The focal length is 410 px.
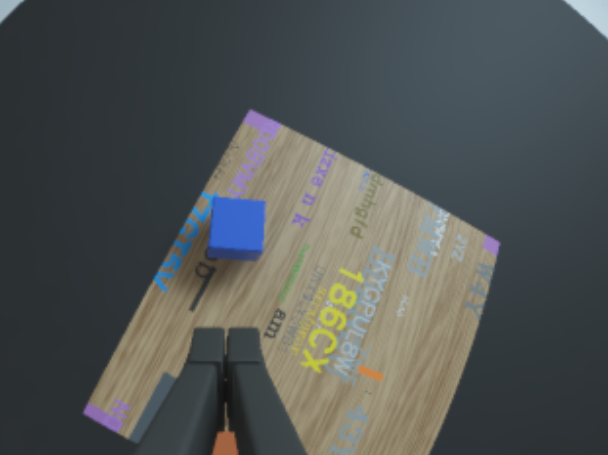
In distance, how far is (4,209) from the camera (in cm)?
26.4

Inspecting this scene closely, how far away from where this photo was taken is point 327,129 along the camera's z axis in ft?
1.14

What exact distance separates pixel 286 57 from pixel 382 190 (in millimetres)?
150

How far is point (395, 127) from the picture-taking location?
0.36 meters

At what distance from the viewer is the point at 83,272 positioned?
270 millimetres

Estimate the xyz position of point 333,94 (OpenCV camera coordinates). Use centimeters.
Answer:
(2.8, -11.9, 35.9)

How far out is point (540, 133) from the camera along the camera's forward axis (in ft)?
1.37

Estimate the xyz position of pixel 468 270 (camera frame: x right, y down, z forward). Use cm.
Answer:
(14.6, 3.9, 34.6)

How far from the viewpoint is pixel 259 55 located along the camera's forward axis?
0.35m

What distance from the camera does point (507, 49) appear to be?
17.45 inches

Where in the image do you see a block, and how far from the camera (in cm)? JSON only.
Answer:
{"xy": [237, 229], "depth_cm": 27.0}

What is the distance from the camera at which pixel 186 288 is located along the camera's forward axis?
0.941ft

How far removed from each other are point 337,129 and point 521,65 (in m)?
0.29
